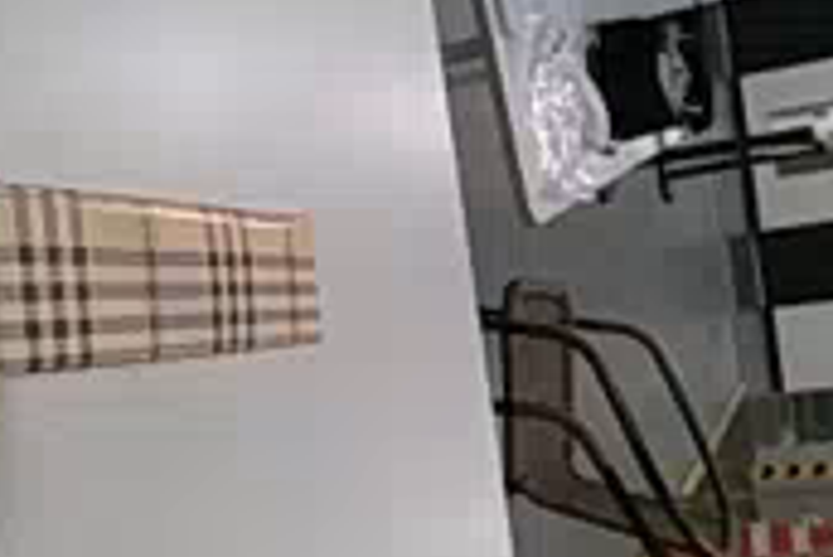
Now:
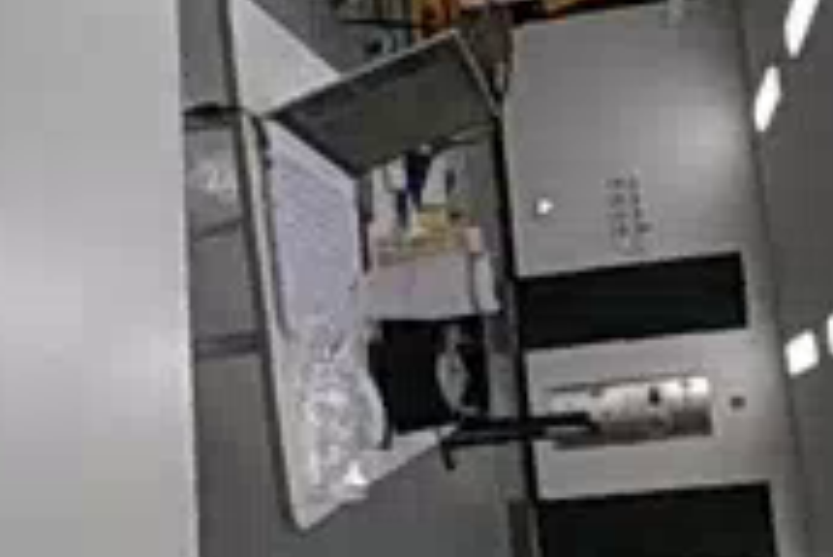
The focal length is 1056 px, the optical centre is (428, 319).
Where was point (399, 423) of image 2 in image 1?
[623, 127]
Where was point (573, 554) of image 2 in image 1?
[799, 281]
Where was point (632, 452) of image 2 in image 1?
out of view
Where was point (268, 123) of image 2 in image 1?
out of view
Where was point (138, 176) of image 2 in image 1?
out of view
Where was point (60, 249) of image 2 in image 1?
out of view
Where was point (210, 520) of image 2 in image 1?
hidden
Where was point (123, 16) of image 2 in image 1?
out of view
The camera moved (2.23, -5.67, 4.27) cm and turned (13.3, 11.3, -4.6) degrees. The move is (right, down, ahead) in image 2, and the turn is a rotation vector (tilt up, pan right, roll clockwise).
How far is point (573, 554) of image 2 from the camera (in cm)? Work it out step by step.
Same point in image 1: (799, 281)
Lens distortion: small
Corrected for the turn = (799, 281) rotated by (-13.3, -11.3, 4.6) degrees = (574, 546)
Shift in y = 546 − 554 = -8 px, too small to triangulate
Depth ≈ 997.3 cm
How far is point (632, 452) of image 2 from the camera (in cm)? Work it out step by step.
Same point in image 1: out of view, so can't triangulate
Depth ≈ 986.6 cm
